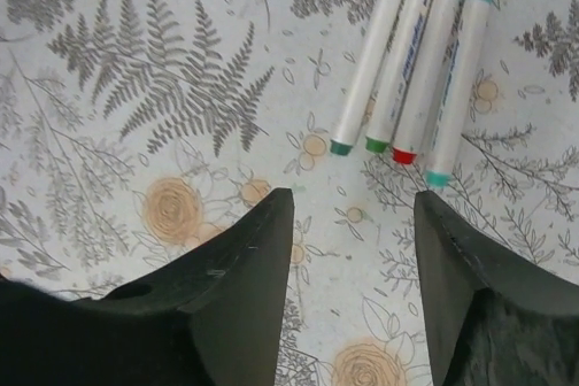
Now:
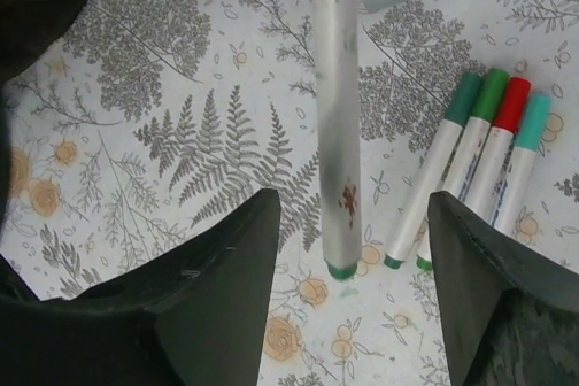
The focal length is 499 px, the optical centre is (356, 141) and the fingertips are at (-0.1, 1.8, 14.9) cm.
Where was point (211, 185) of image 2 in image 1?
[137, 91]
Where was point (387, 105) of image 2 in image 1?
out of view
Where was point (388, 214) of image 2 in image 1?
[331, 97]
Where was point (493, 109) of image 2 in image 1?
out of view
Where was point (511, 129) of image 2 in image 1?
out of view
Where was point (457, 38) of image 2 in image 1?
out of view
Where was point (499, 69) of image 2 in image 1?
out of view
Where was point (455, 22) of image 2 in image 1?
out of view
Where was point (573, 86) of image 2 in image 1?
out of view
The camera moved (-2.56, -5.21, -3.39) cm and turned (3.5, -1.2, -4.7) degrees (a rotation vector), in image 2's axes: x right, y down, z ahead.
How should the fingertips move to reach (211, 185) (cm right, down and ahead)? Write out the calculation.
Match in image 1: (137, 91)
Lens distortion: small
With the camera's turn undone = (137, 91) rotated by (-3.5, 1.2, 4.7) degrees = (154, 105)
Disparity in y = 105 − 185 = -80 px
Pixels from centre = 105 − 141 = -36 px
Depth = (focal length × move down − pixels from centre × move ahead) / disparity = (499 × (-5.21) − (-36) × (-3.39)) / (-80) = (-2599.79 − 122.04) / (-80) = -2721.83 / (-80) = 34.0 cm
Right of the camera = (x − centre x) × depth / focal length = (211 − 356) × 34.0 / 499 = -9.9 cm
Down from the camera = (y − centre y) × depth / focal length = (185 − 141) × 34.0 / 499 = 3.0 cm
Offset = (right, down, depth) − fingertips = (-9.9, 3.0, 34.0) − (-0.1, 1.8, 14.9) = (-9.8, 1.2, 19.1) cm
Between the fingers? no
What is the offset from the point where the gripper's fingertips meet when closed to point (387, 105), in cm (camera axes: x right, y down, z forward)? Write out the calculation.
Match in image 1: out of view, so can't triangulate
Depth by eye ≈ 30.6 cm
Right of the camera = (x − centre x) × depth / focal length = (387 − 356) × 30.6 / 499 = 1.9 cm
Down from the camera = (y − centre y) × depth / focal length = (105 − 141) × 30.6 / 499 = -2.2 cm
Offset = (right, down, depth) − fingertips = (1.9, -2.2, 30.6) − (-0.1, 1.8, 14.9) = (2.0, -4.0, 15.7) cm
Between the fingers? no
